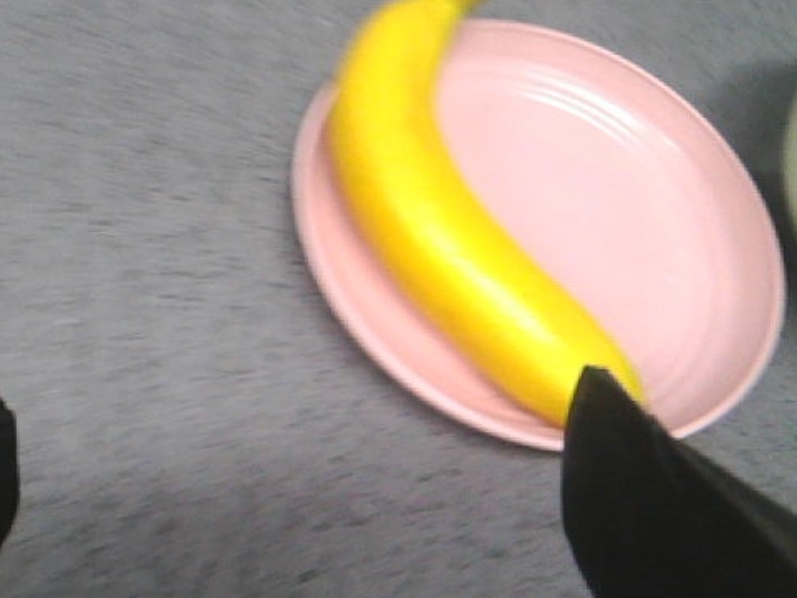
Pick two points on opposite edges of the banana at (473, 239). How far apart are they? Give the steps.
Actual size ≈ 16.5 cm
Edges: (387, 4), (536, 411)
Apparent size = √((536 − 387)² + (411 − 4)²) = 433 px
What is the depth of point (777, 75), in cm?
42.7
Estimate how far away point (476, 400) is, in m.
0.283
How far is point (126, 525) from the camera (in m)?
0.255
